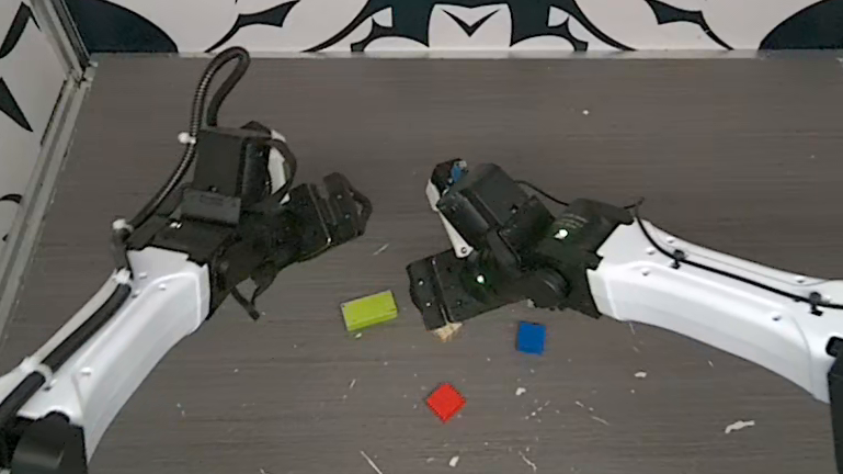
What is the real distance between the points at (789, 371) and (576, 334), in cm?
44.1
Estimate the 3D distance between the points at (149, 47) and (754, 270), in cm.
100.6
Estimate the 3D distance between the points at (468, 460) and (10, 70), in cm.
75.9
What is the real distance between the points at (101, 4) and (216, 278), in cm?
72.2
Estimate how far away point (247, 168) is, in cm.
70.4
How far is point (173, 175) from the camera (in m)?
0.695
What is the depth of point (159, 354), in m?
0.571
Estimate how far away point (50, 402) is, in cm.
46.1
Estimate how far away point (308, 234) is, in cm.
79.0
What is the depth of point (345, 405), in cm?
90.5
